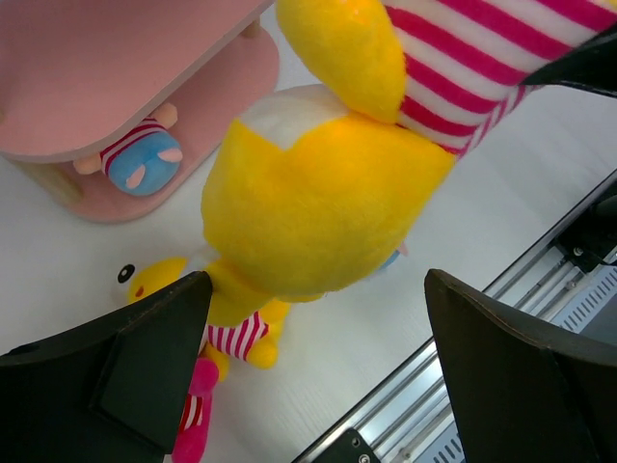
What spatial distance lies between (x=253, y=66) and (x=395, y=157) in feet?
1.693

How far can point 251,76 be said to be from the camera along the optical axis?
0.570 metres

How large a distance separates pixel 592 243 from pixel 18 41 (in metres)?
0.765

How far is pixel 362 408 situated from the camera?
1.549ft

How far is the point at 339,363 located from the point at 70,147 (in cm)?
38.0

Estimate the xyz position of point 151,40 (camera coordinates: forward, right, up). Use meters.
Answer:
(0.365, -0.158, 0.188)

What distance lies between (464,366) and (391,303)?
1.378 feet

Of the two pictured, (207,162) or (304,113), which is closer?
(304,113)

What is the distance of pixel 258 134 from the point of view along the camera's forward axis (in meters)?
0.131

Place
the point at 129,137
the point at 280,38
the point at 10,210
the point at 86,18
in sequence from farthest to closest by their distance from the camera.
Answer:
the point at 280,38
the point at 10,210
the point at 129,137
the point at 86,18

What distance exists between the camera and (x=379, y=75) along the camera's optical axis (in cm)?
11.7

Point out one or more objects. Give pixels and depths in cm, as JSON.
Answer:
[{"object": "blue-bottomed toy", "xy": [140, 164], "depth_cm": 42.8}]

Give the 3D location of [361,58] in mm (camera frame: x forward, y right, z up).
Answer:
(113, 14, 52)

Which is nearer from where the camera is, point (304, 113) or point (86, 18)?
point (304, 113)

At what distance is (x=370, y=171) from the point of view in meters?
0.127

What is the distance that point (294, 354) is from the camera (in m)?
0.479

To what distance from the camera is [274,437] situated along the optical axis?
447 millimetres

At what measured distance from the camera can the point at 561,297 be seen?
0.559 metres
